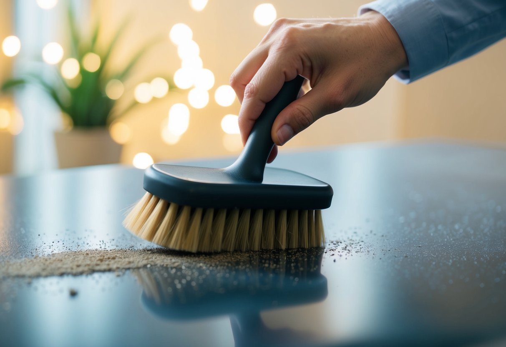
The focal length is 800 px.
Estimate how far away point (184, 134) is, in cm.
211.3
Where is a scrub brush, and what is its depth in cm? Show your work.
Location: (234, 199)
Opposite edges: (123, 223), (323, 182)
Span in the image = √((323 − 123)² + (223 − 182)²) = 204 px
True span ≈ 13.8 cm
Depth = focal length × true span ÷ span in the image = 800 × 13.8 ÷ 204 = 54.1 cm
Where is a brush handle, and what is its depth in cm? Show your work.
Location: (263, 135)
Opposite edges: (239, 180), (297, 76)
Span in the image = √((297 − 239)² + (180 − 76)²) = 119 px
True span ≈ 8.3 cm
Depth = focal length × true span ÷ span in the image = 800 × 8.3 ÷ 119 = 55.8 cm
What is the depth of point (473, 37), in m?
0.630
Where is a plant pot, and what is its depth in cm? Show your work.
Location: (86, 147)
Opposite edges: (56, 147), (121, 148)
Span in the image = √((121 − 56)² + (148 − 147)²) = 65 px
True span ≈ 15.0 cm
Depth = focal length × true span ÷ span in the image = 800 × 15.0 ÷ 65 = 184.6 cm
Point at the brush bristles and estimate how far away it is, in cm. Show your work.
Location: (223, 227)
Opposite edges: (124, 221), (323, 233)
Span in the image = √((323 − 124)² + (233 − 221)²) = 199 px
True span ≈ 13.4 cm
Depth = focal length × true span ÷ span in the image = 800 × 13.4 ÷ 199 = 53.9 cm
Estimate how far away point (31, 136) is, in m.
1.958
